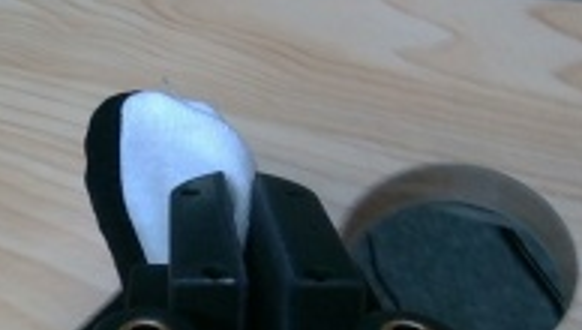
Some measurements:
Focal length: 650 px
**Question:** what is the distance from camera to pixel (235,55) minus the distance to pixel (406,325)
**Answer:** Approx. 12.6 cm

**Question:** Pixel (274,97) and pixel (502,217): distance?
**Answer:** Approx. 6.7 cm

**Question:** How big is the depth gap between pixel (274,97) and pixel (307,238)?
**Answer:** Approx. 10.4 cm

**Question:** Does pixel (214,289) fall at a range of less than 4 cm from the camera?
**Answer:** No

